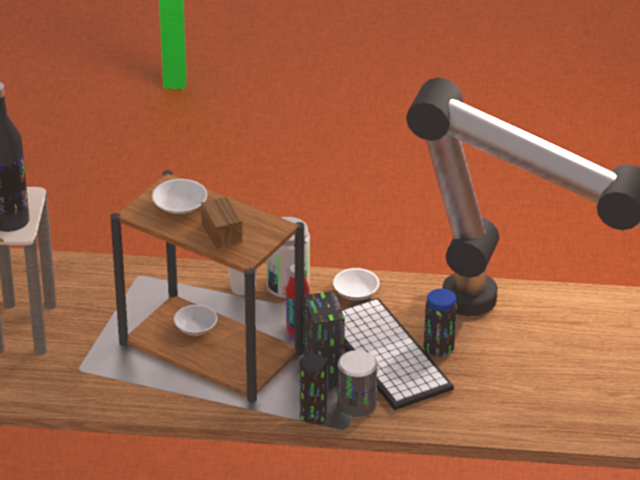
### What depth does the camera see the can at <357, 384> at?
approximately 3.95 metres

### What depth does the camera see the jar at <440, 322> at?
approximately 4.09 metres

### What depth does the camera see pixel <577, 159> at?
approximately 3.94 metres

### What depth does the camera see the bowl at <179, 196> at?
approximately 4.03 metres

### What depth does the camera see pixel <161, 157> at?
approximately 6.13 metres

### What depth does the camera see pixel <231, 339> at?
approximately 4.17 metres

